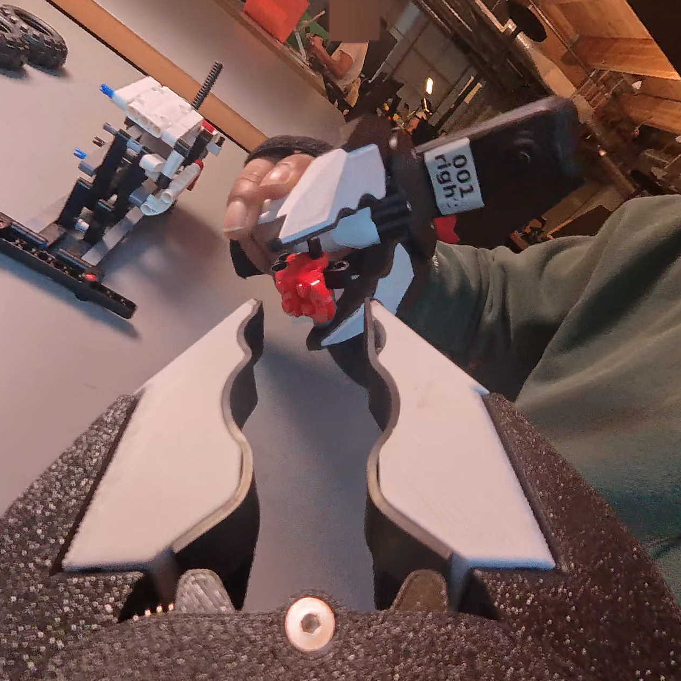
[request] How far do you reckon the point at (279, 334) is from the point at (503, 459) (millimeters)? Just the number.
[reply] 277
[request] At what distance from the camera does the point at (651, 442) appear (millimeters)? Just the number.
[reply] 253
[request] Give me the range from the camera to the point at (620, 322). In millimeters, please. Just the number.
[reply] 352
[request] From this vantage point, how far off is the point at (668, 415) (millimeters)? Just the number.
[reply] 258
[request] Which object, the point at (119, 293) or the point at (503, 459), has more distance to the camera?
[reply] point at (119, 293)
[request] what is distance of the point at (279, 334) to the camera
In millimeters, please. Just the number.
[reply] 344
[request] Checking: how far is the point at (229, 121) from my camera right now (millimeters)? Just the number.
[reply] 602
